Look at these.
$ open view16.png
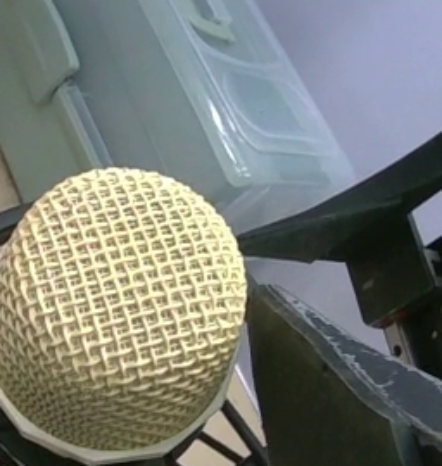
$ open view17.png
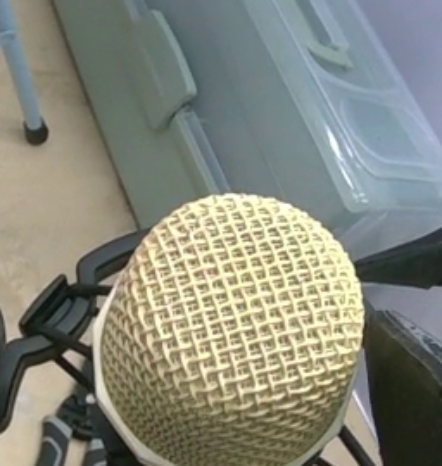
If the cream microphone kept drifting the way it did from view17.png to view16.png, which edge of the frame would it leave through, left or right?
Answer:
Left
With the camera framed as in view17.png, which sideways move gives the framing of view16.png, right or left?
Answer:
Right
